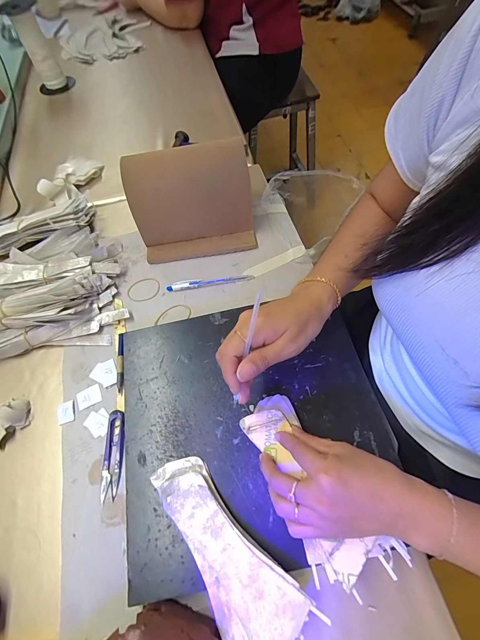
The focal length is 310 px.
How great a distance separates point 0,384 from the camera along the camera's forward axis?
43.6 cm

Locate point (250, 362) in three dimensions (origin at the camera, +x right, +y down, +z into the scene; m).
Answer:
(0.009, 0.038, 0.272)

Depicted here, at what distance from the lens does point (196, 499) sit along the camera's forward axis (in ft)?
1.04

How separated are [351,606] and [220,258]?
18.07 inches

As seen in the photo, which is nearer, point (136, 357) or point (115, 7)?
point (136, 357)

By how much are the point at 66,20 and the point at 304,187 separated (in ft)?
3.83

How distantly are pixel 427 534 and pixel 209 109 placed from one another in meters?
1.19

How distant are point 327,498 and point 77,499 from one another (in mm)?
295

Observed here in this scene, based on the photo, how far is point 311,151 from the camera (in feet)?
4.17

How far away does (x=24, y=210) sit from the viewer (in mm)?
598

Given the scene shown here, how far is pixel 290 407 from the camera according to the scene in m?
0.36

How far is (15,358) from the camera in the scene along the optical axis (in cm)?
45.4

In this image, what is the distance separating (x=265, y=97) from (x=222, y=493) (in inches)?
46.02

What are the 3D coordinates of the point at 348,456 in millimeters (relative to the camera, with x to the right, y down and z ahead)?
(97, 123, 274)

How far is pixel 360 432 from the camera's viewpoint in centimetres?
34.9

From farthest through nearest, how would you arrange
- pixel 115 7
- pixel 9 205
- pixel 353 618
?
1. pixel 115 7
2. pixel 9 205
3. pixel 353 618

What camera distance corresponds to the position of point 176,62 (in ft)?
2.99

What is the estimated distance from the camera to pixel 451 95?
0.693 ft

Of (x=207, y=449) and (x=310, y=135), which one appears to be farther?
(x=310, y=135)

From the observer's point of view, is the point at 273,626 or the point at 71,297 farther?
the point at 71,297

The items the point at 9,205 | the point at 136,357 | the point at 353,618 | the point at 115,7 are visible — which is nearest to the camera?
the point at 353,618

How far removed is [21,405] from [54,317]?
12.5 centimetres

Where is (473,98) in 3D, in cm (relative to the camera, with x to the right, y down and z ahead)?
(15.1, -14.3, 19.7)
